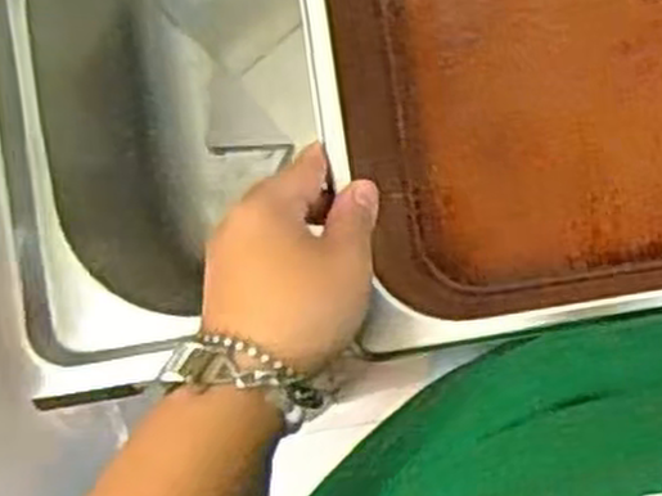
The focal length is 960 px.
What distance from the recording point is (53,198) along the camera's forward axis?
2.217 feet

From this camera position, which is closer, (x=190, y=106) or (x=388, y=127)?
(x=388, y=127)

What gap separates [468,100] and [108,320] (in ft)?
0.884

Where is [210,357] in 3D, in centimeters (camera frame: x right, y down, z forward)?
(-4.1, 4.1, 40.6)

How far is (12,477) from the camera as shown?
691mm

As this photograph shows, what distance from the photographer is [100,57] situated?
2.434 feet

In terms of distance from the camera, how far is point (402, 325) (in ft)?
1.518

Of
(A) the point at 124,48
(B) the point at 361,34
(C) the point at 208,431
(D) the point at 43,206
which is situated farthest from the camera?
(A) the point at 124,48

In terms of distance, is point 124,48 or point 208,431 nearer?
point 208,431

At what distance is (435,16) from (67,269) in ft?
0.908

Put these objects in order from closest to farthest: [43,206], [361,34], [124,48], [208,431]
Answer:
[208,431], [361,34], [43,206], [124,48]

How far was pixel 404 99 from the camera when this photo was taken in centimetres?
56.1

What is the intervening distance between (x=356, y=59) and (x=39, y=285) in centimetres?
24.4

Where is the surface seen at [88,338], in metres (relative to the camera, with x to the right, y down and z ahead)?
(-0.136, 0.053, 0.670)

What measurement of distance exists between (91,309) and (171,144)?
0.589 ft

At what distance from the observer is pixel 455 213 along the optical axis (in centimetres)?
55.8

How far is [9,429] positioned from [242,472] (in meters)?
0.335

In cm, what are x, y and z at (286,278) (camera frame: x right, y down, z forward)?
(-1.4, 1.2, 41.4)

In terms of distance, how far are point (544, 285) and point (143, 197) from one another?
0.318 meters

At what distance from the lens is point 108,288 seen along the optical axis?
677mm

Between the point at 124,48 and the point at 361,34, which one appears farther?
the point at 124,48

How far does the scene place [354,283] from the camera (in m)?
0.422

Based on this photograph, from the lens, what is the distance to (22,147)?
0.670 meters
